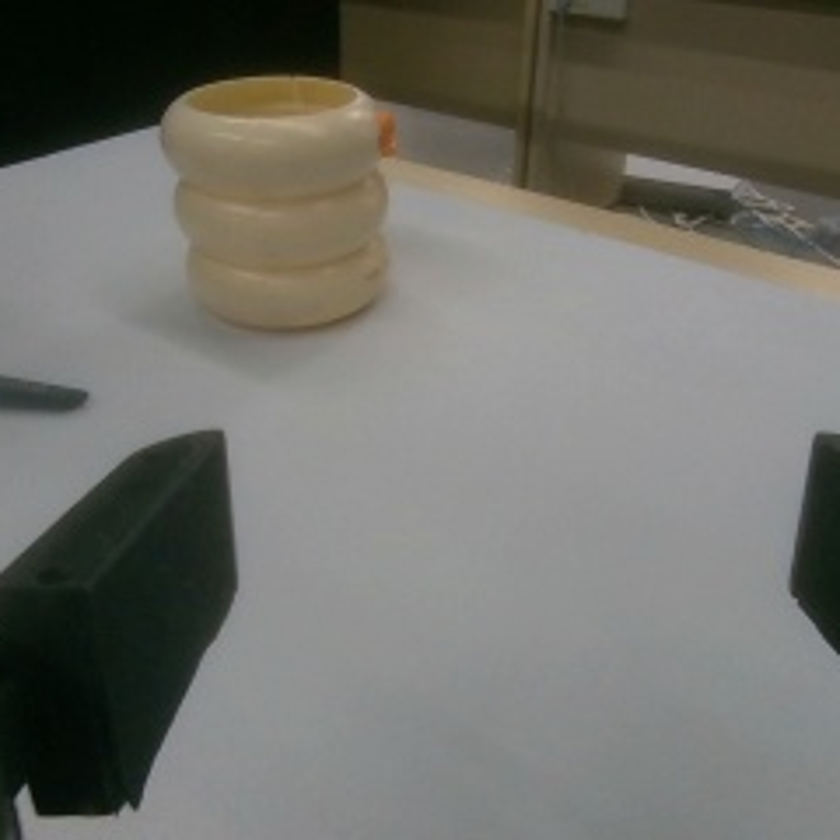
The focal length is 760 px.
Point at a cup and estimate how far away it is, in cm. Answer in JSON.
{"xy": [278, 141], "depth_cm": 31.7}
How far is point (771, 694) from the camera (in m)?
0.215
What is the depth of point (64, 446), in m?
0.297
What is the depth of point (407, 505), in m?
0.275
